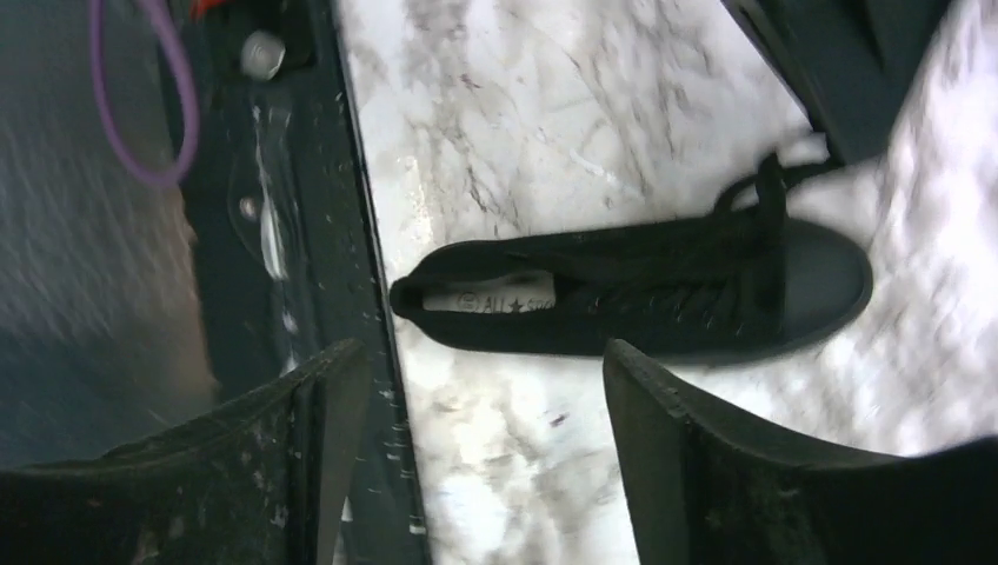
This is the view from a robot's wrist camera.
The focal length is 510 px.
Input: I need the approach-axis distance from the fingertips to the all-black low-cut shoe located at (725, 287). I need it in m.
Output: 0.081 m
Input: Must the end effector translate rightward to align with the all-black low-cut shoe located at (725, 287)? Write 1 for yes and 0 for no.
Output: 1
